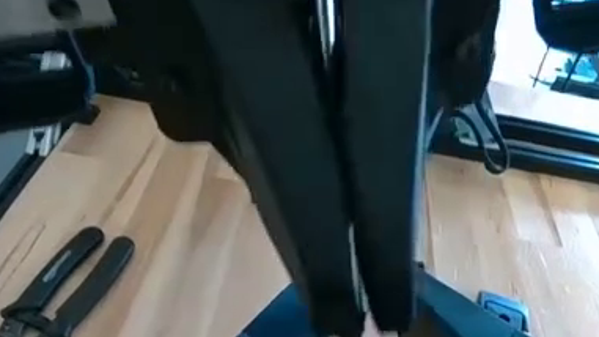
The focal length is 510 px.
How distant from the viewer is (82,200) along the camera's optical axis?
442 millimetres

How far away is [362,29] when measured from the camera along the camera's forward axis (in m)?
0.068

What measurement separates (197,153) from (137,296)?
0.559ft

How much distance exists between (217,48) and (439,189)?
469 millimetres

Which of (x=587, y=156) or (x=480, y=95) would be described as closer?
(x=480, y=95)

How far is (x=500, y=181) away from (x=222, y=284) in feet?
1.041

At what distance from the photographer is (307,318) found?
8.1cm

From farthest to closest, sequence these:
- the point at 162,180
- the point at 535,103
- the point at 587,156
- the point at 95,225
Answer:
the point at 535,103 → the point at 587,156 → the point at 162,180 → the point at 95,225

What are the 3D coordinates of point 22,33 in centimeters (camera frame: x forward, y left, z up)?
(10.6, 5.6, 2.7)

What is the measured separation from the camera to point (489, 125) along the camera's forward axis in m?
0.541

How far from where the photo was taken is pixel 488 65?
4.15 inches

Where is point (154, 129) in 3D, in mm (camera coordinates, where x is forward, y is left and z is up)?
(525, 146, 38)

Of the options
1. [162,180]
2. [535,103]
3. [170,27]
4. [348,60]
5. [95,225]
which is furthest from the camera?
[535,103]

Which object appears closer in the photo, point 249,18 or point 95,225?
point 249,18

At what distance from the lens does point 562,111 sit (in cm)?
63.6

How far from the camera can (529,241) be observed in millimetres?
473

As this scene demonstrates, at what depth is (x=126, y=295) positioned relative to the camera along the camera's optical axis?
377mm

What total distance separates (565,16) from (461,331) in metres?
0.092

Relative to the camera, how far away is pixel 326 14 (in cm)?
7.1

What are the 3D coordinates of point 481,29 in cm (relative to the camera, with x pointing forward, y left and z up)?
(10.0, -3.6, 2.7)

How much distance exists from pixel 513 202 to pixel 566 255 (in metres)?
0.075

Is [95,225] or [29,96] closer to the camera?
[29,96]

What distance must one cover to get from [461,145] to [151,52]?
49.4cm
